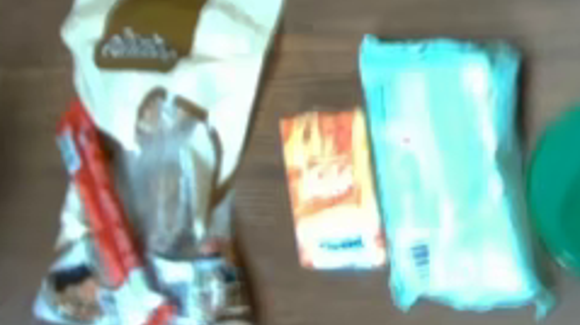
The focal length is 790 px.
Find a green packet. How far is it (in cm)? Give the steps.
Position in the image: (442, 83)
Opposite edges: (436, 40), (473, 309)
Apparent size = √((473 - 436)² + (309 - 40)²) = 272 px
Physical size ≈ 12.5 cm
Depth = focal length · physical size / apparent size = 790 · 12.5 / 272 = 36.3 cm
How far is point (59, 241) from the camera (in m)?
0.494
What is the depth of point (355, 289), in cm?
41.0
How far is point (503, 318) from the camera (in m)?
0.369
